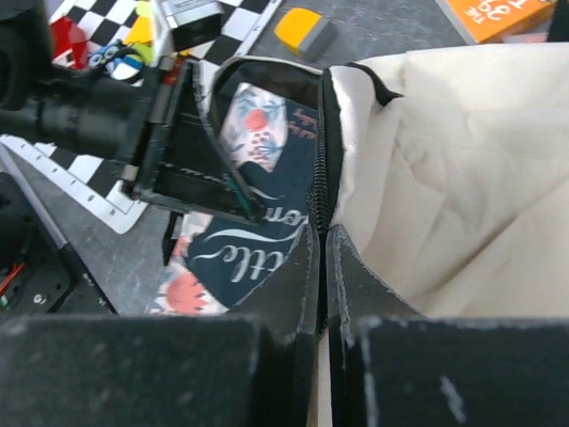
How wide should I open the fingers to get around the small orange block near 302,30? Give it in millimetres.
56 mm.
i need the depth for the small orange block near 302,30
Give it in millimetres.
459 mm.
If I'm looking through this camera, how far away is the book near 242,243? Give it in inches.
12.6 in.
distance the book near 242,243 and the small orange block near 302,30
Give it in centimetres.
24.1 cm.
